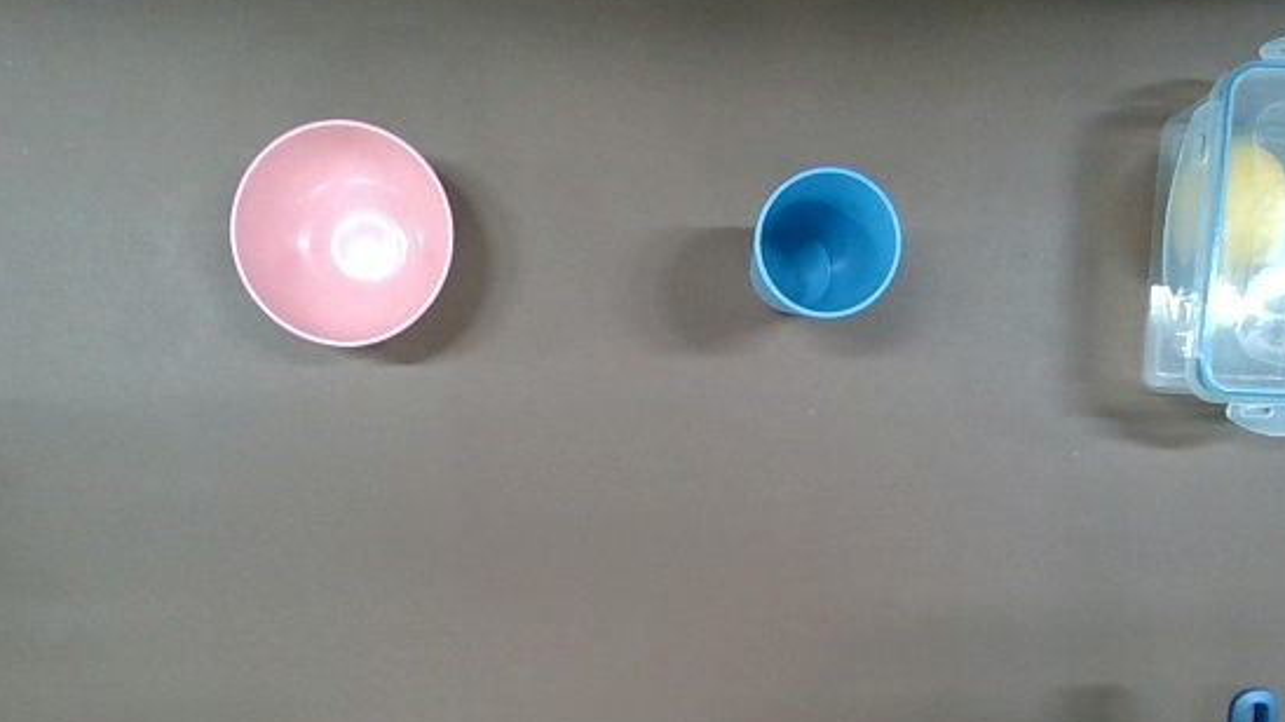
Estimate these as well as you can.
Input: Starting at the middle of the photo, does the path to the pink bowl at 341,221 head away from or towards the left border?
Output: towards
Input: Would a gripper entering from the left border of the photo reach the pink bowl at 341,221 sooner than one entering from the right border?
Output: yes
